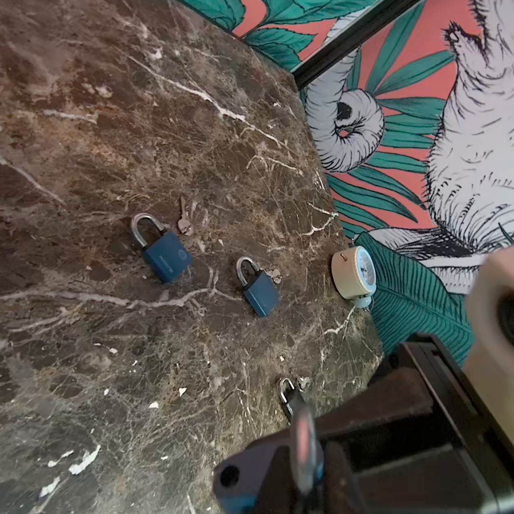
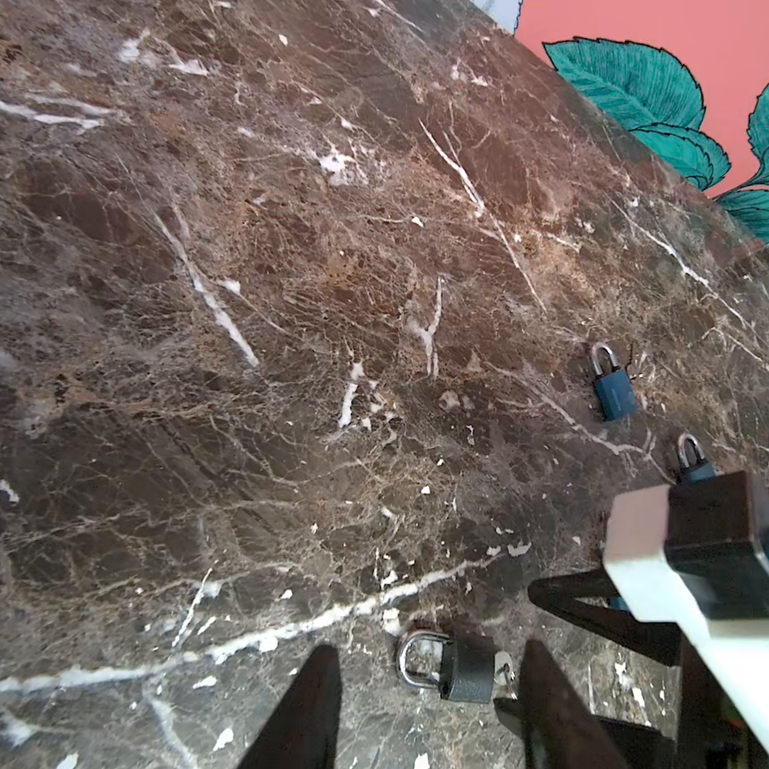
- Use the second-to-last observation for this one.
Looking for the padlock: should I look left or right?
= left
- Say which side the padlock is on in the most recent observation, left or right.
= right
